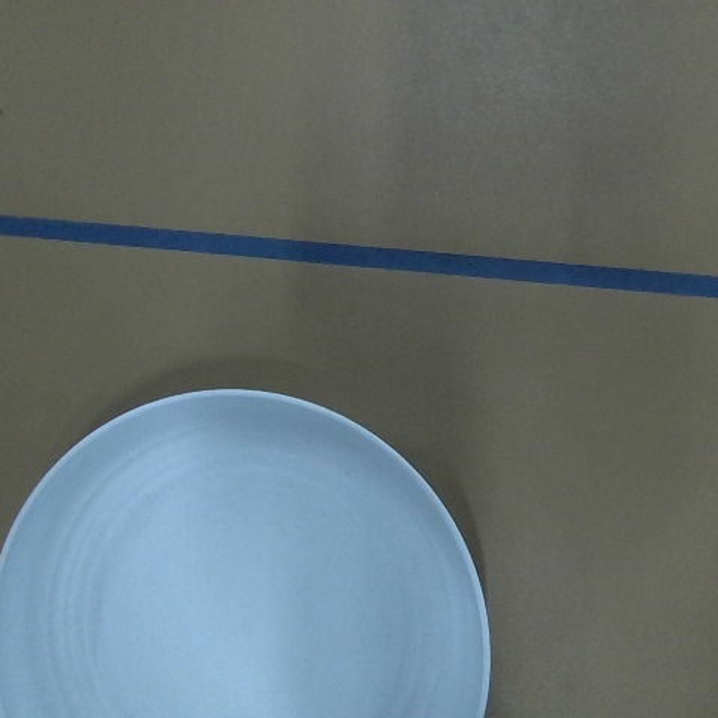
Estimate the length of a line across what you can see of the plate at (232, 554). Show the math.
Actual span: about 21.8 cm
Opposite edges: (2, 554), (468, 554)
Span in the image = 468 - 2 = 466 px
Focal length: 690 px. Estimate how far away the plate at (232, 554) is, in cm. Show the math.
Depth = focal length * actual span / span in the image = 690 * 21.8 / 466 = 32.3 cm
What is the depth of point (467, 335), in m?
0.333
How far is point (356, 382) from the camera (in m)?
0.337
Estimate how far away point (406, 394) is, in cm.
33.5
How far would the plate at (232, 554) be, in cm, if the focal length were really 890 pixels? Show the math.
Depth = focal length * actual span / span in the image = 890 * 21.8 / 466 = 41.6 cm
